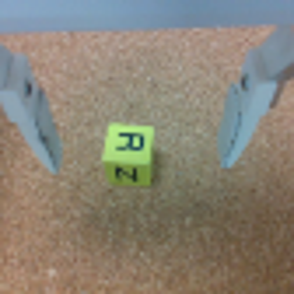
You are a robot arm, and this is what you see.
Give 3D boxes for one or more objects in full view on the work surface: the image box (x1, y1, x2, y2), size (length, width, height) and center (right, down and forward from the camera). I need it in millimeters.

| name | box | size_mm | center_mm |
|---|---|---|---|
| yellow-green letter cube | [102, 122, 154, 186] | [62, 37, 35] | [-11, -3, 291] |

